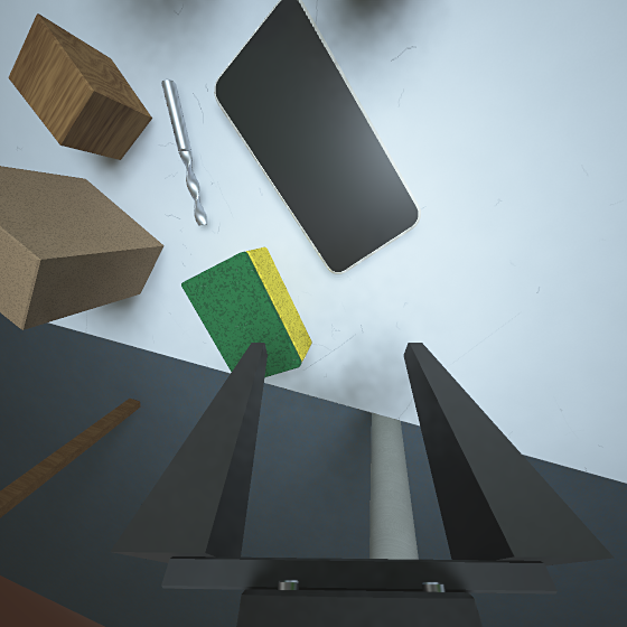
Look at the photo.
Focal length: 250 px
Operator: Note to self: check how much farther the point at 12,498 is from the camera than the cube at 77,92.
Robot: 724 millimetres
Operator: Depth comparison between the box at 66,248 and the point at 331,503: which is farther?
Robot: the point at 331,503
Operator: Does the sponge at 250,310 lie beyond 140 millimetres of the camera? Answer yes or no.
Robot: yes
